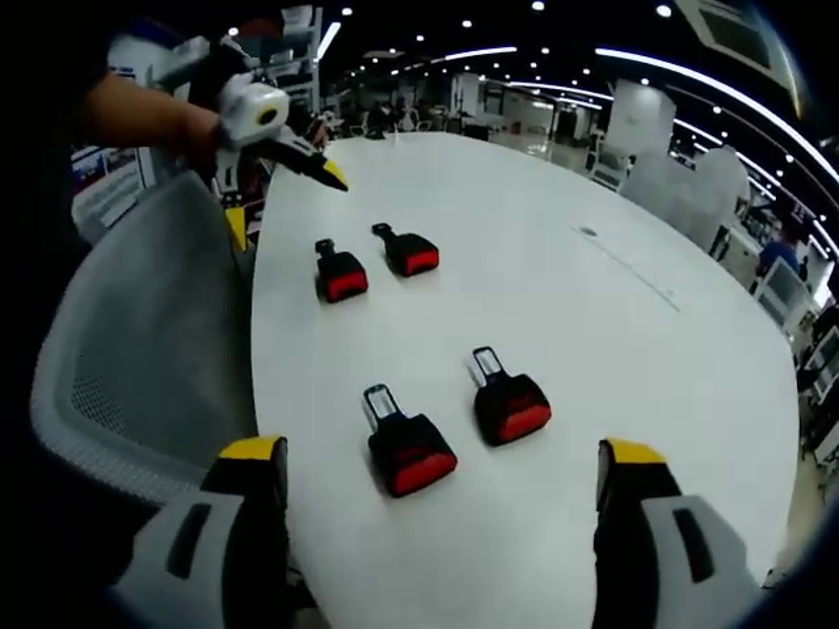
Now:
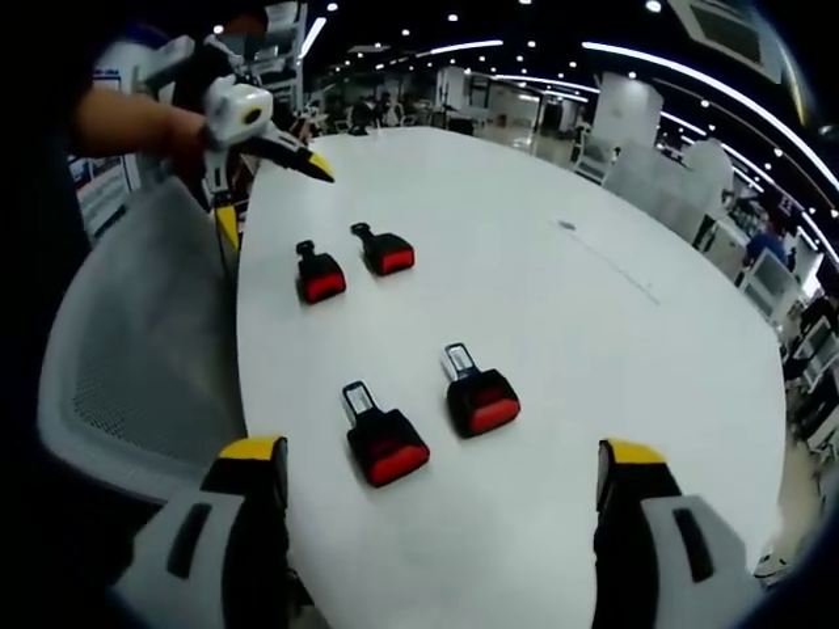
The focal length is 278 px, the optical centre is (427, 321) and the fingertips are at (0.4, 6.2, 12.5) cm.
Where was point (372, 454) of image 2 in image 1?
[394, 462]
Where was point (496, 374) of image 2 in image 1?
[526, 379]
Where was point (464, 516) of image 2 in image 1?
[491, 528]
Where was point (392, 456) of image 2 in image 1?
[417, 464]
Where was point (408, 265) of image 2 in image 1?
[432, 266]
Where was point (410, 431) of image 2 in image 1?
[437, 438]
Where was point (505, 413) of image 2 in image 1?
[536, 420]
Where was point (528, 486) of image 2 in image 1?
[557, 496]
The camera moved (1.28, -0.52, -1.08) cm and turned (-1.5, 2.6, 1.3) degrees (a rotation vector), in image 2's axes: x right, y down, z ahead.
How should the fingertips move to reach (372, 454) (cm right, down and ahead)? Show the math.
In image 1: (394, 462)
Lens distortion: too large to triangulate
Estimated depth ≈ 17.2 cm
Right of the camera ≈ -3.8 cm
Down from the camera ≈ 9.1 cm
From the fingertips = (right, down, depth) − fingertips = (-3.8, 9.1, 17.2) − (0.4, 6.2, 12.5) = (-4.2, 2.9, 4.7) cm
Between the fingers? no
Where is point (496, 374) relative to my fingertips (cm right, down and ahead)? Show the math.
In image 1: (526, 379)
Lens distortion: too large to triangulate
Estimated depth ≈ 22.4 cm
Right of the camera ≈ 5.7 cm
Down from the camera ≈ 4.4 cm
From the fingertips = (right, down, depth) − fingertips = (5.7, 4.4, 22.4) − (0.4, 6.2, 12.5) = (5.3, -1.8, 9.9) cm
Between the fingers? no
